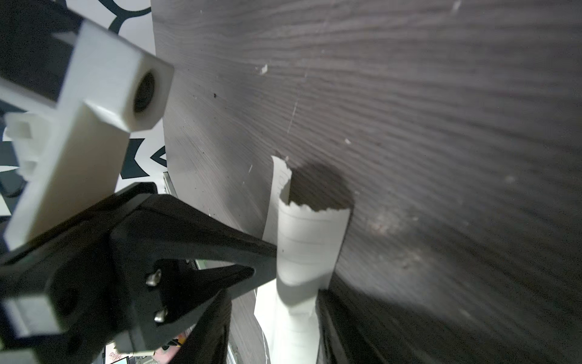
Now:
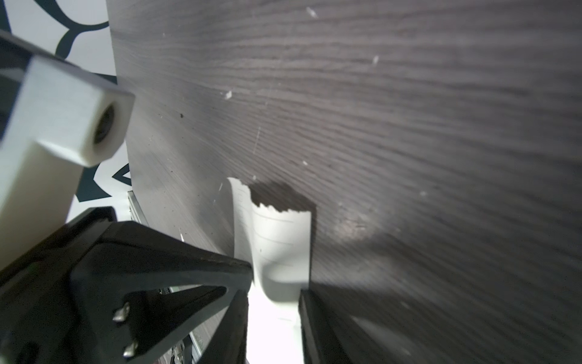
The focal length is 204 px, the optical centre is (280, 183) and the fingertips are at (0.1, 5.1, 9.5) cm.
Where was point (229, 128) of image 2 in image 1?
[263, 106]
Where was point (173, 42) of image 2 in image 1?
[210, 18]
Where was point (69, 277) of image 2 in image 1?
[109, 236]
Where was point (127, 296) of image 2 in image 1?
[159, 263]
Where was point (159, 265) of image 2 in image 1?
[191, 236]
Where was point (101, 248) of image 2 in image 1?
[139, 214]
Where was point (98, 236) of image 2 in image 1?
[138, 204]
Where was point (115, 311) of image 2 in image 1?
[148, 275]
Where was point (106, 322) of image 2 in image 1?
[139, 284]
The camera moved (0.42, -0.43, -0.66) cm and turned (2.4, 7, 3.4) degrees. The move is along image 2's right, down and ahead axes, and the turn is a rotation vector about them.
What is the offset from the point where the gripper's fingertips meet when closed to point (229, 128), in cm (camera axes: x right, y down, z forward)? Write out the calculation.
In image 1: (263, 106)
Lens distortion: small
With the camera's turn undone = (263, 106) rotated by (-2.4, -7, -3.4) degrees = (234, 116)
Parallax in y = 116 - 128 = -12 px
Pixels from centre = 116 - 183 = -67 px
Depth = (focal length × move down - pixels from centre × move ahead) / parallax = (204 × (-0.43) - (-67) × (-0.66)) / (-12) = (-87.72 - 44.22) / (-12) = -131.94 / (-12) = 11.0 cm
Right of the camera ≈ -2.7 cm
Down from the camera ≈ -2.8 cm
Offset = (right, down, depth) - fingertips = (-2.7, -2.8, 11.0) - (0.1, 5.1, 9.5) = (-2.8, -7.9, 1.5) cm
Between the fingers? no
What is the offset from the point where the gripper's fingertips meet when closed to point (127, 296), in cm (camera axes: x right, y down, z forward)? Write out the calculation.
In image 1: (159, 263)
Lens distortion: small
With the camera's turn undone = (159, 263) rotated by (-2.4, -7, -3.4) degrees = (126, 289)
Parallax in y = 289 - 296 = -7 px, too small to triangulate
Depth ≈ 9.9 cm
Right of the camera ≈ -7.4 cm
Down from the camera ≈ 5.1 cm
Offset = (right, down, depth) - fingertips = (-7.4, 5.1, 9.9) - (0.1, 5.1, 9.5) = (-7.5, 0.0, 0.4) cm
Between the fingers? no
